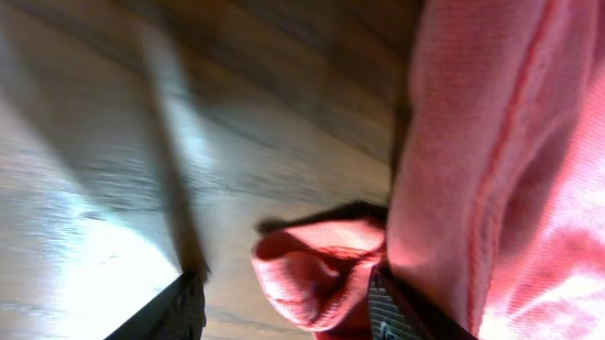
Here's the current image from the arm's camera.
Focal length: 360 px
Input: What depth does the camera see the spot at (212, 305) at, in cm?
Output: From where the picture was taken, the spot at (212, 305) is about 10.8 centimetres away.
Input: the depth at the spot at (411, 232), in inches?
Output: The range from the camera to the spot at (411, 232) is 3.2 inches.
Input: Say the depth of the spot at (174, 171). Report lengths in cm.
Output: In this image, the depth of the spot at (174, 171) is roughly 6.8 centimetres.
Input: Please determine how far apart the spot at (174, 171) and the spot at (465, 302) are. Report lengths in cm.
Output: The straight-line distance between the spot at (174, 171) and the spot at (465, 302) is 7.5 centimetres.
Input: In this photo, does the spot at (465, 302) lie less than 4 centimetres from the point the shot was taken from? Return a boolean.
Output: false
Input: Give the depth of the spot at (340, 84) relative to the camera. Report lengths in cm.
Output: Seen from the camera, the spot at (340, 84) lies at a depth of 6.2 centimetres.
